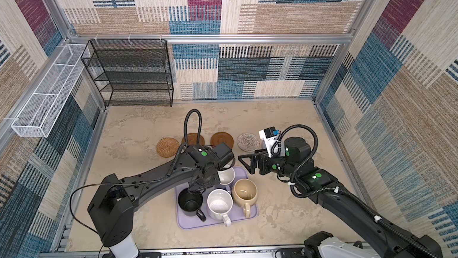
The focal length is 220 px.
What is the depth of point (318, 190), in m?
0.56
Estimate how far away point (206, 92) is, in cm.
123.1
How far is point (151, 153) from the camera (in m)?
1.02
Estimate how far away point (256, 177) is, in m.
0.94
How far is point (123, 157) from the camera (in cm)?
101.5
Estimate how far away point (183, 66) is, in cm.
110.3
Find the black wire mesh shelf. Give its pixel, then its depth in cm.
(124, 71), 111.1 cm
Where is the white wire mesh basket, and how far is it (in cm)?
(42, 108), 73.8 cm
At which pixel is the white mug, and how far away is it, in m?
(219, 202), 0.866 m
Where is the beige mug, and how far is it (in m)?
(244, 191), 0.893 m
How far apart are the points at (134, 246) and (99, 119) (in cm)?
78.6
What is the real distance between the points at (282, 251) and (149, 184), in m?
0.57
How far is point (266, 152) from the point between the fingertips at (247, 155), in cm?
10.2
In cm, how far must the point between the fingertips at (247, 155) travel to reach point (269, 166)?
11.2
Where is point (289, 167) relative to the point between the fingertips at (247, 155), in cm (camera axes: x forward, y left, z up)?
-14.1, -9.5, -1.5
